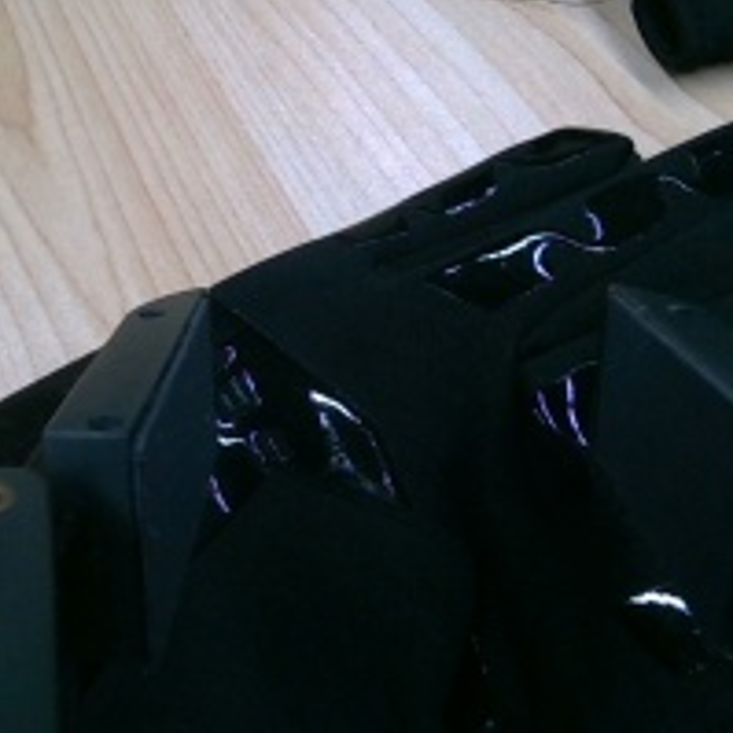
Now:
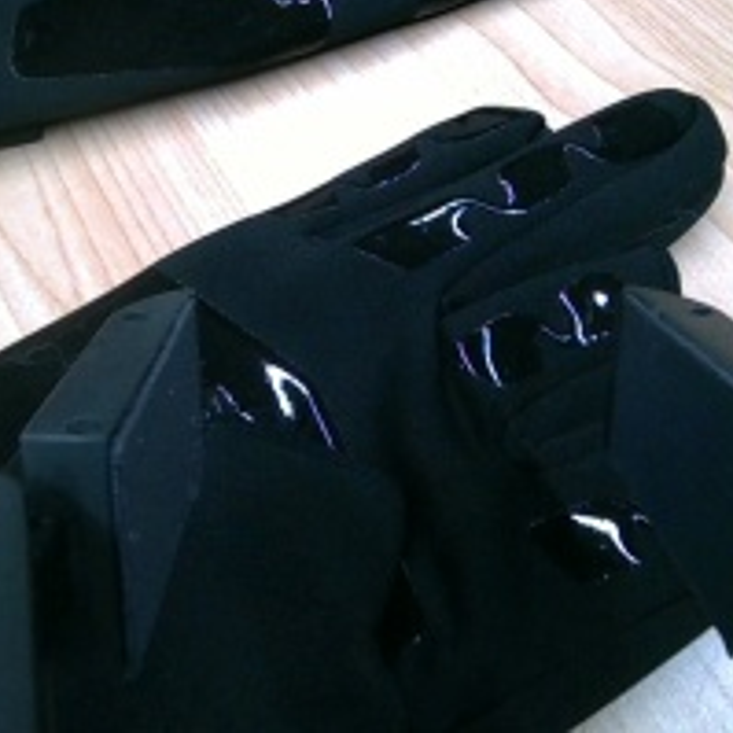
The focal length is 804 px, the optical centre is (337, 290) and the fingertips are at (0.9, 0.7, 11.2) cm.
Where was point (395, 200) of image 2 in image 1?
[471, 229]
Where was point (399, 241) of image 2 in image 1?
[475, 276]
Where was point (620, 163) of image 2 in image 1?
[719, 197]
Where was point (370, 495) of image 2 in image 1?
[437, 555]
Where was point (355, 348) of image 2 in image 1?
[424, 394]
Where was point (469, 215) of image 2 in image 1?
[552, 251]
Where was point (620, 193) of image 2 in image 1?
[719, 230]
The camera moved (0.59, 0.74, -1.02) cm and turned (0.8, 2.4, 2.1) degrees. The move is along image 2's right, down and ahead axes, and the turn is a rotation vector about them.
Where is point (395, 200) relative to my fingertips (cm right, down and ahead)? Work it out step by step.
In image 1: (471, 229)
Lens distortion: small
Without the rotation = (471, 229) rotated by (-0.8, -2.4, -2.1) degrees = (434, 236)
Parallax in x = 434 − 395 = 39 px
Pixels from centre = 434 − 337 = 97 px
Depth = (focal length × move right − pixels from centre × move ahead) / parallax = (804 × 0.59 − 97 × (-1.02)) / 39 = (474.36 − (-98.94)) / 39 = 573.3 / 39 = 14.7 cm
Right of the camera = (x − centre x) × depth / focal length = (395 − 337) × 14.7 / 804 = 1.1 cm
Down from the camera = (y − centre y) × depth / focal length = (200 − 290) × 14.7 / 804 = -1.6 cm
From the fingertips = (right, down, depth) − fingertips = (1.1, -1.6, 14.7) − (0.9, 0.7, 11.2) = (0.2, -2.3, 3.5) cm
Is that point where the fingertips would close? no
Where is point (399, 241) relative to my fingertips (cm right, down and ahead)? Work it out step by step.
In image 1: (475, 276)
Lens distortion: small
Without the rotation = (475, 276) rotated by (-0.8, -2.4, -2.1) degrees = (440, 283)
Parallax in y = 283 − 241 = 42 px
Pixels from centre = 283 − 290 = -7 px
Depth = (focal length × move down − pixels from centre × move ahead) / parallax = (804 × 0.74 − (-7) × (-1.02)) / 42 = (594.96 − 7.14) / 42 = 587.82 / 42 = 14.0 cm
Right of the camera = (x − centre x) × depth / focal length = (399 − 337) × 14.0 / 804 = 1.1 cm
Down from the camera = (y − centre y) × depth / focal length = (241 − 290) × 14.0 / 804 = -0.9 cm
From the fingertips = (right, down, depth) − fingertips = (1.1, -0.9, 14.0) − (0.9, 0.7, 11.2) = (0.2, -1.6, 2.8) cm
Is that point where the fingertips would close? no
